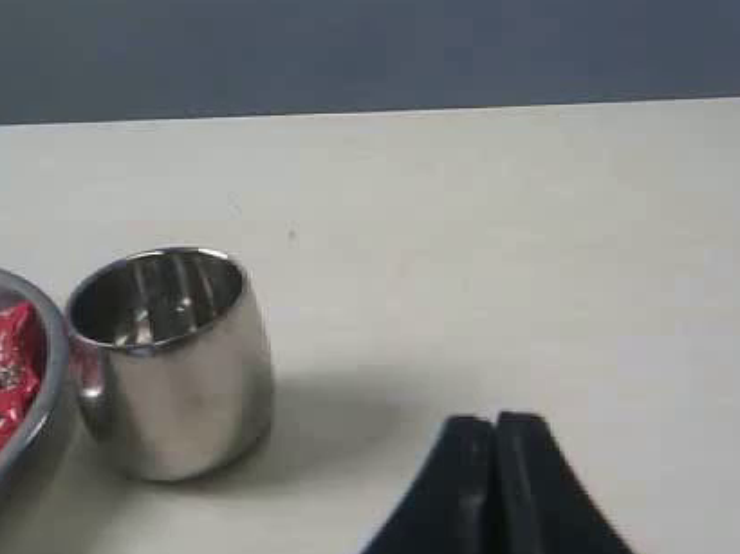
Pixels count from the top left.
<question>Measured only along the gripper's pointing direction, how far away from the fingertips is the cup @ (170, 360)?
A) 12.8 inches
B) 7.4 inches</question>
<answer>B</answer>
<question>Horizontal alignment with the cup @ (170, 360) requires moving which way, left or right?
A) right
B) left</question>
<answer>B</answer>
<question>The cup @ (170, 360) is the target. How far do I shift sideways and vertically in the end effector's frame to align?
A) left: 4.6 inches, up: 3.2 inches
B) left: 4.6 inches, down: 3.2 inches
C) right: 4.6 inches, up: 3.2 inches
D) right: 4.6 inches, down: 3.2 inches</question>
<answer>B</answer>
